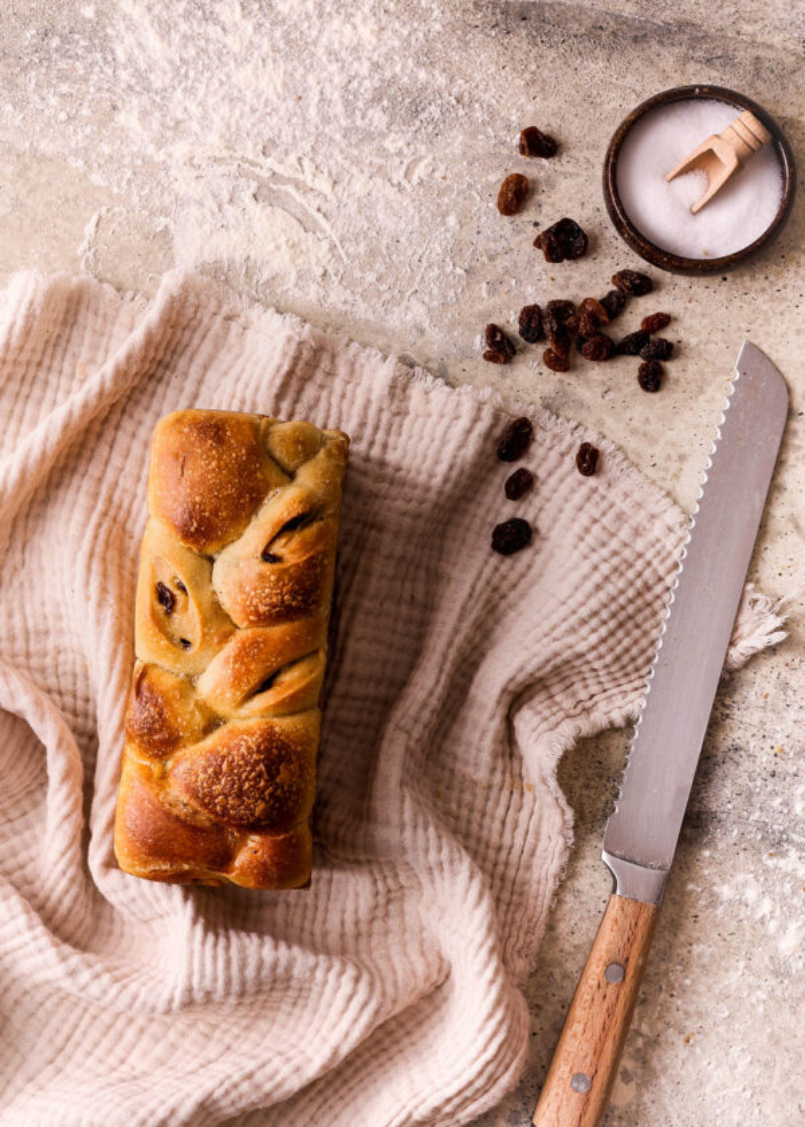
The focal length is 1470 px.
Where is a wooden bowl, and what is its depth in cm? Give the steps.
Location: (660, 251)
Endpoints: (624, 240), (774, 121)
Span in pixels = √((774 − 624)² + (240 − 121)²) = 191 px
True span ≈ 7.3 cm
Distance = focal length × true span ÷ span in pixels = 1470 × 7.3 ÷ 191 = 56.2 cm
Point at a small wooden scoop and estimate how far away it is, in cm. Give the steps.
Location: (723, 154)
Endpoints: (691, 207), (760, 122)
Span in pixels = √((760 − 691)² + (207 − 122)²) = 109 px
True span ≈ 4.1 cm
Distance = focal length × true span ÷ span in pixels = 1470 × 4.1 ÷ 109 = 55.3 cm
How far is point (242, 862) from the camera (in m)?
0.520
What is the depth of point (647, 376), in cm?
57.4
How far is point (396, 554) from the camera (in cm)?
57.4
